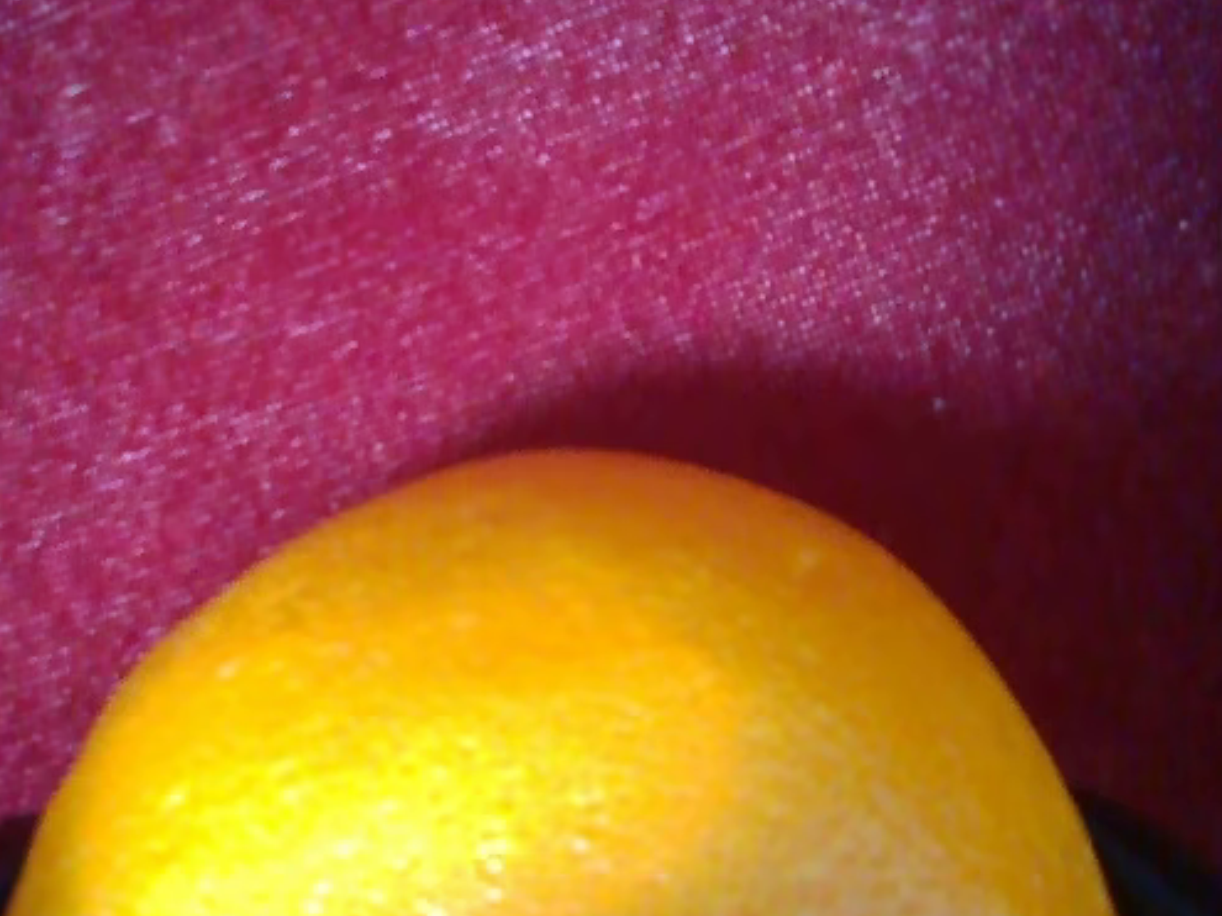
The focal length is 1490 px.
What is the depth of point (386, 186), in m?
0.126
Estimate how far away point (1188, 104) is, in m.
0.123
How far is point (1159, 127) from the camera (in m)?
0.124
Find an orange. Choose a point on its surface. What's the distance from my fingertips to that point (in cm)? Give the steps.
Where the fingertips would meet: pixel (561, 893), depth ≈ 12.4 cm
Orange: pixel (581, 783), depth ≈ 7.7 cm
Forward = object depth - fingertip depth = 7.7 - 12.4 = -4.7 cm
Right of the fingertips ≈ 0.0 cm
Down from the fingertips ≈ -1.7 cm
Straight-line distance = √(forward² + right² + down²) = √((-4.7)² + 0.0² + (-1.7)²) = 5.0 cm
